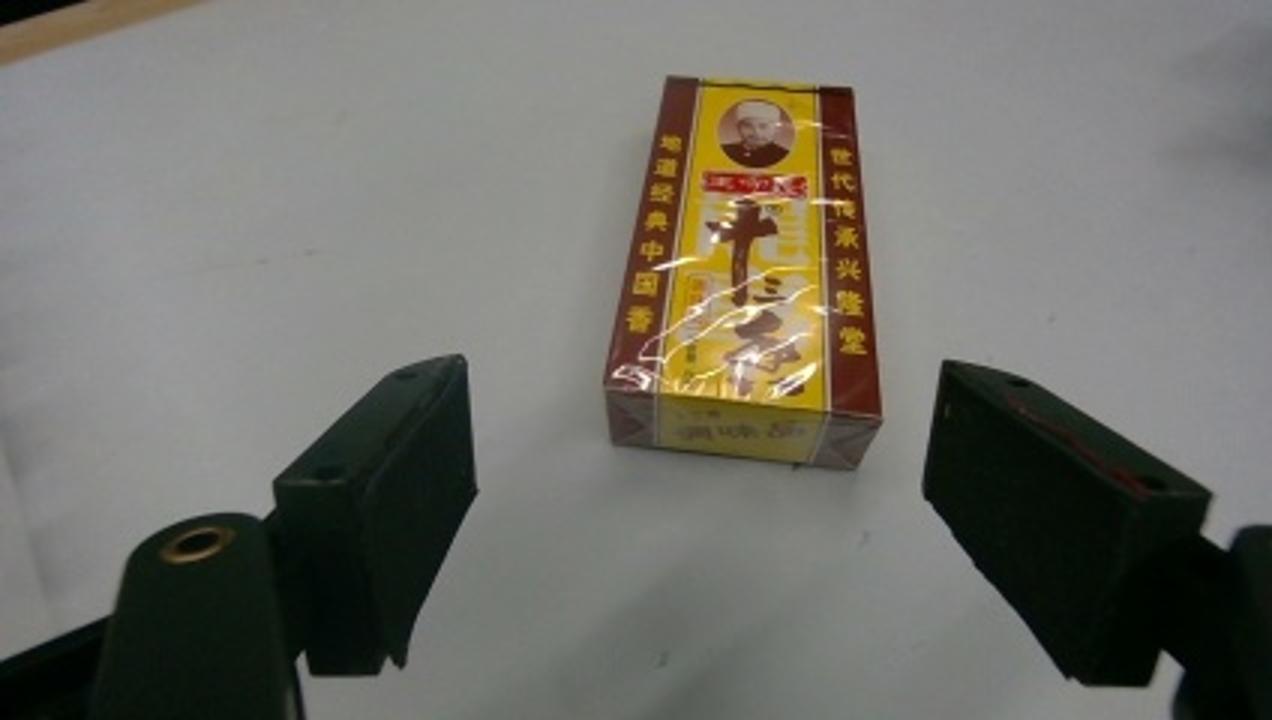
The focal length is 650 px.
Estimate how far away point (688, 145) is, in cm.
18.4
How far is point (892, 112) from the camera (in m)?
0.230
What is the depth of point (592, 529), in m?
0.145
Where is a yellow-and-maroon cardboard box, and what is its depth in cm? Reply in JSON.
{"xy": [745, 361], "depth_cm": 14.1}
